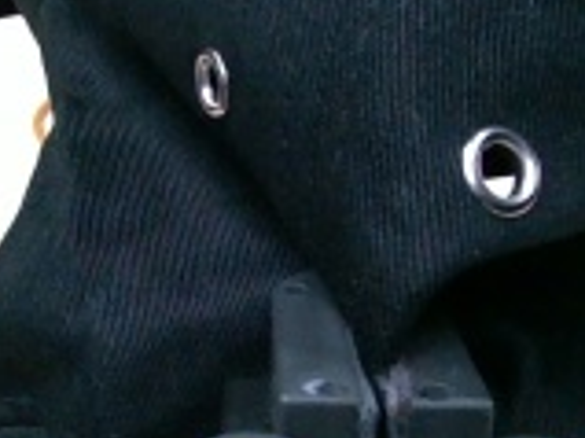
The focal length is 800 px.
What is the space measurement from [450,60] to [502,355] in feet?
0.139

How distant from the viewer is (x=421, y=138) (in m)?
0.082

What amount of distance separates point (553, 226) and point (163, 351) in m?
0.046

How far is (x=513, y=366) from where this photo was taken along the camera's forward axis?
0.342 ft

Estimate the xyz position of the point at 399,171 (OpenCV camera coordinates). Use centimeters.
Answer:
(1.1, -0.5, 8.2)

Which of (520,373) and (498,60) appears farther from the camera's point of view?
(520,373)

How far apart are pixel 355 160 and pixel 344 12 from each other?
1.5 cm

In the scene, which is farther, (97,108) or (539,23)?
(97,108)

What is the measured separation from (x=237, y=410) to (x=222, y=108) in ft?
0.113

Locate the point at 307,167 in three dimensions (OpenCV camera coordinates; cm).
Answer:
(0.2, -0.5, 8.8)

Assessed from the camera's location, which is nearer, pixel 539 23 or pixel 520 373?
pixel 539 23

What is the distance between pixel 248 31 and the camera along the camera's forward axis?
3.49 inches

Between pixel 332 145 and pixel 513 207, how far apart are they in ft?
0.064

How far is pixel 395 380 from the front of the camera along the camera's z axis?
0.265 ft

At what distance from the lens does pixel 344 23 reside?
0.273 feet

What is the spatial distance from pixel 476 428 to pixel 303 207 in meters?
0.031

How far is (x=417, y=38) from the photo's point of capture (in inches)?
3.19

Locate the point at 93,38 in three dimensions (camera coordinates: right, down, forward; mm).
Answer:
(-27, -25, 111)

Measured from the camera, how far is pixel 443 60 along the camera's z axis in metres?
0.081

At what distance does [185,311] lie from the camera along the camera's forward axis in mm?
95

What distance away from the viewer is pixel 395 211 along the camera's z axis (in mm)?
83
